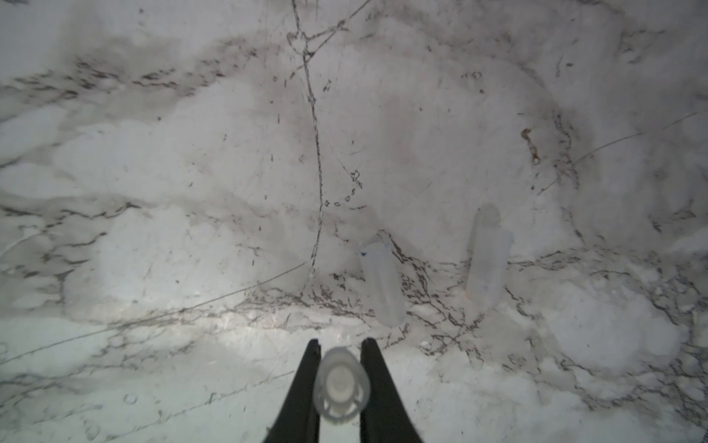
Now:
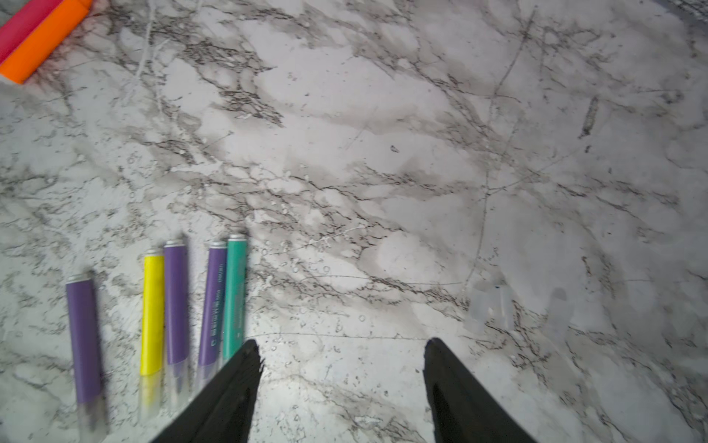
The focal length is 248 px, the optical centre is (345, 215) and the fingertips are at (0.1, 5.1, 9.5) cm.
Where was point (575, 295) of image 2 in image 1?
[513, 208]
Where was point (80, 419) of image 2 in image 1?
out of view
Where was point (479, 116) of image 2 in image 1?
out of view
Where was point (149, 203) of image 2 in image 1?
out of view
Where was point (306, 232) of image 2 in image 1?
out of view
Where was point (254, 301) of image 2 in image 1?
out of view
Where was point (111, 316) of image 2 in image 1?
out of view
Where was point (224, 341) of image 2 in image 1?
out of view
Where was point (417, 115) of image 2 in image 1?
out of view
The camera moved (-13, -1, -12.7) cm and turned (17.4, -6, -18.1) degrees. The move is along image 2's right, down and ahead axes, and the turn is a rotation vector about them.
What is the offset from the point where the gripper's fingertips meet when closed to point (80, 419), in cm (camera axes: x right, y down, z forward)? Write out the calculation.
Same point in image 1: out of view, so can't triangulate
Depth by eye ~ 20.6 cm
Right of the camera ~ -22.0 cm
Down from the camera ~ 15.9 cm
From the fingertips = (right, down, depth) - fingertips = (-22.0, 15.9, 20.6) - (0.1, 5.1, 9.5) = (-22.1, 10.8, 11.1) cm
Between the fingers? no
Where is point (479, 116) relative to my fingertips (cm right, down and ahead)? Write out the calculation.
Same point in image 1: out of view, so can't triangulate
Depth by eye ~ 24.9 cm
Right of the camera ~ 13.5 cm
Down from the camera ~ -9.2 cm
From the fingertips = (right, down, depth) - fingertips = (13.5, -9.2, 24.9) - (0.1, 5.1, 9.5) = (13.4, -14.3, 15.4) cm
Between the fingers? no
